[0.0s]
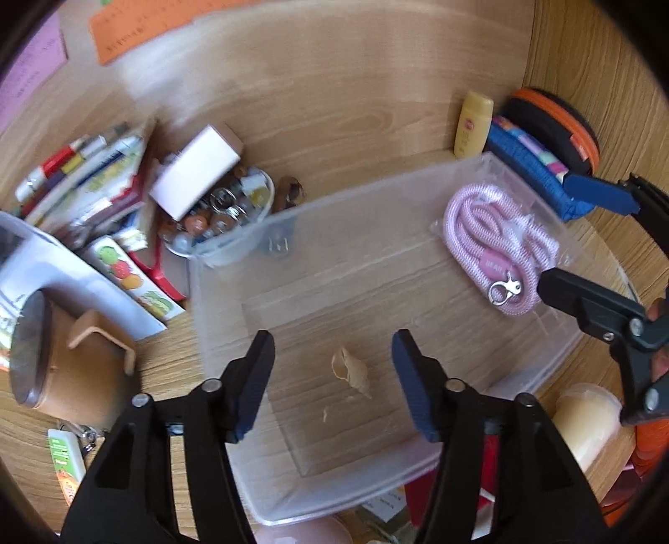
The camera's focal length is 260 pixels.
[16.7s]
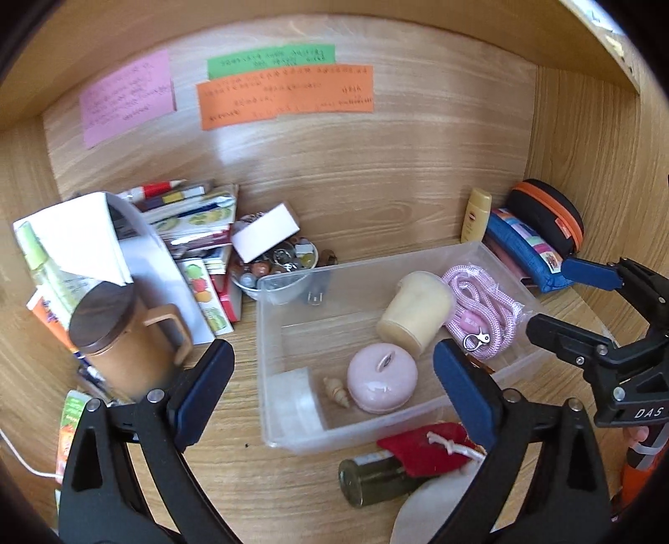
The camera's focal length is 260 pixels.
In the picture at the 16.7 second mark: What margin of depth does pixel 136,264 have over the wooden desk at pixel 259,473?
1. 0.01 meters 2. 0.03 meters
2
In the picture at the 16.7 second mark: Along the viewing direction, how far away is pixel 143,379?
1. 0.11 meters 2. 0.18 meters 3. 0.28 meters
2
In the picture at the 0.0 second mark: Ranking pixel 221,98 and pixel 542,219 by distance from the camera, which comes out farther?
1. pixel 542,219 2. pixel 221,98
2
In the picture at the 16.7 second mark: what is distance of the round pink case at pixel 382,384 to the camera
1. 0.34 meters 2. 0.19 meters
2
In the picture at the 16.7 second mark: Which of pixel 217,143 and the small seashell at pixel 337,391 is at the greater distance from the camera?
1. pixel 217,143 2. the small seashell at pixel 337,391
1
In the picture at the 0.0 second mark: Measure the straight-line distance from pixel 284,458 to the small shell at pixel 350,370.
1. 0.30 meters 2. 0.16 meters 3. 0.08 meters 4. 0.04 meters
3
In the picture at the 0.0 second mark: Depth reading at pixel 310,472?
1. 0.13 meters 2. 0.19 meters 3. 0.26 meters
1
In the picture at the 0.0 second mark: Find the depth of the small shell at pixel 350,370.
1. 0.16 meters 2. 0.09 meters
1
